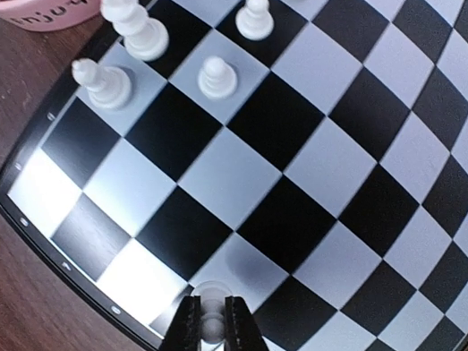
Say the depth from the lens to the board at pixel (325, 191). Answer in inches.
approximately 4.8 in

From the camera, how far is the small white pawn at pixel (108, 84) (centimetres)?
approximately 11.9 cm

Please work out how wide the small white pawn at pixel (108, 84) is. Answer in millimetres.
approximately 16 mm

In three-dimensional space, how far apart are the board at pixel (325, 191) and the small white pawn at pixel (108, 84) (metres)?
approximately 0.101 m

